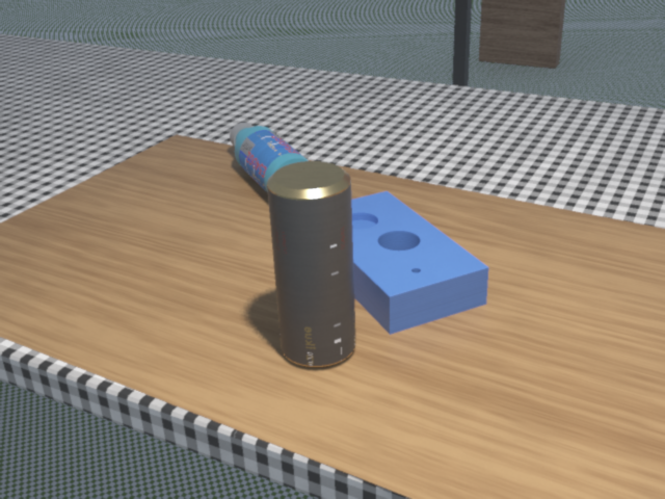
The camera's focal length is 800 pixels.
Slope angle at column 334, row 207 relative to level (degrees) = 90°
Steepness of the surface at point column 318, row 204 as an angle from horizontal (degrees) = 90°
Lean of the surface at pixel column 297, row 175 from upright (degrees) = 90°
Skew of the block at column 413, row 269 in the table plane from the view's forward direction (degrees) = 24°
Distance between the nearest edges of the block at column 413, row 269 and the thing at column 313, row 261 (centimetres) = 2.6 cm
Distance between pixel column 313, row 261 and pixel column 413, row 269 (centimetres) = 11.8 cm
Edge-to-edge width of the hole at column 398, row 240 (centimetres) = 3.4 cm
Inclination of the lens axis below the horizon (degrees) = 29°
